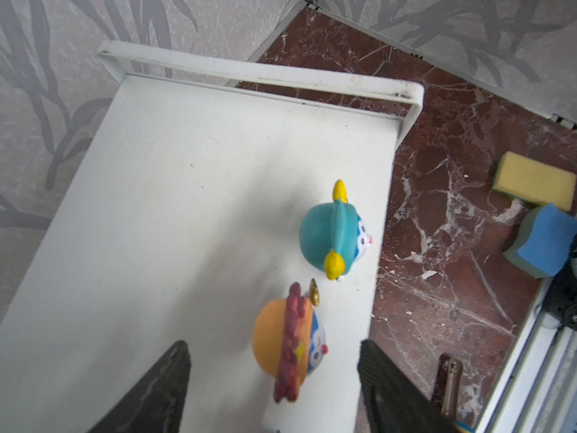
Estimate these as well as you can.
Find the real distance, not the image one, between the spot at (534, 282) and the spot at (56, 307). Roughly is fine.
634 millimetres
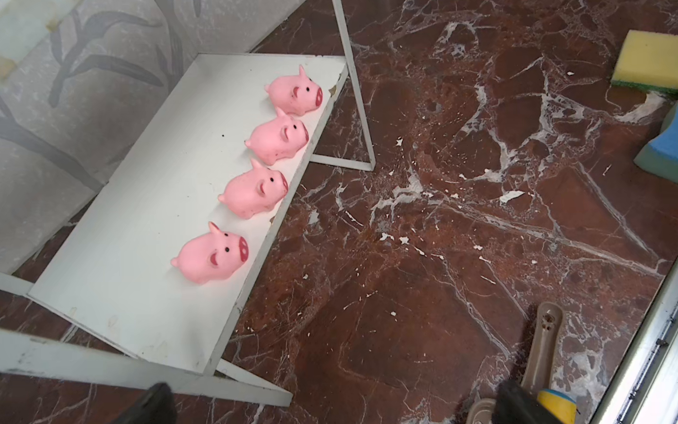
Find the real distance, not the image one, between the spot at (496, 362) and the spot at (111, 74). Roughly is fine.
680 millimetres
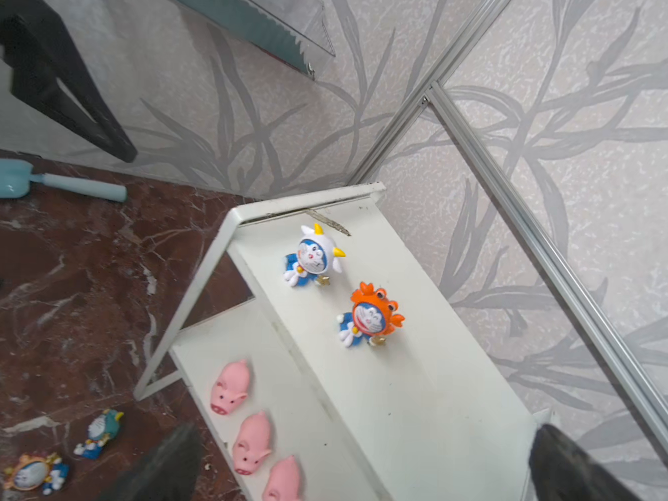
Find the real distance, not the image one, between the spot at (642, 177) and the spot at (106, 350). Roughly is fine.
789 millimetres
